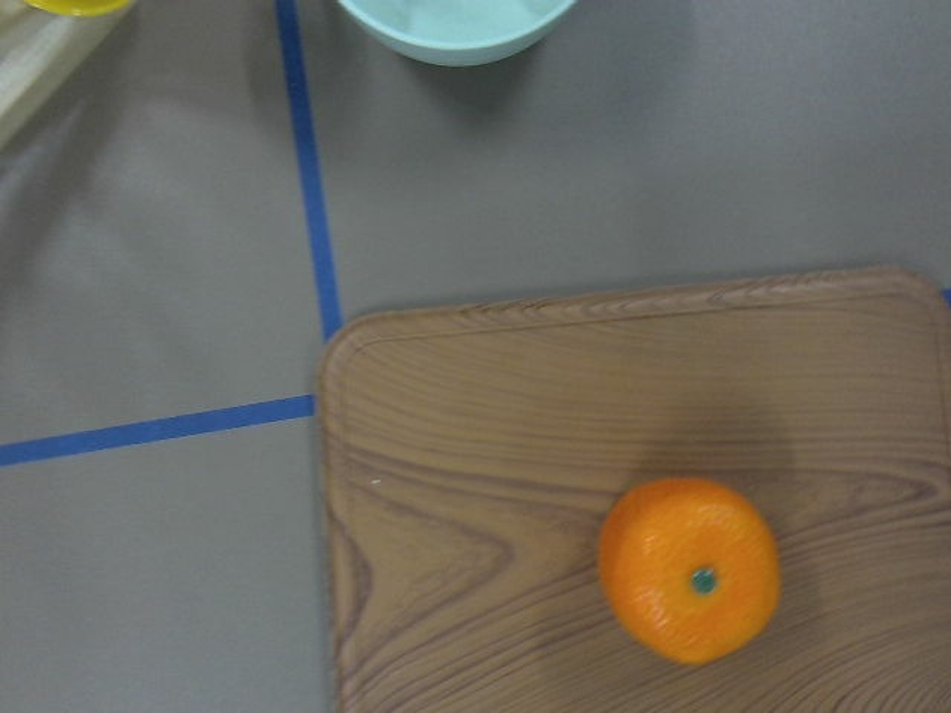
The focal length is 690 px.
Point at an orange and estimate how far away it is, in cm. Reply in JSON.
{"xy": [688, 557], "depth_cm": 26.3}
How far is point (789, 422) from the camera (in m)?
0.315
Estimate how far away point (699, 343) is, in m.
0.317
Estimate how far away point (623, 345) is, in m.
0.316
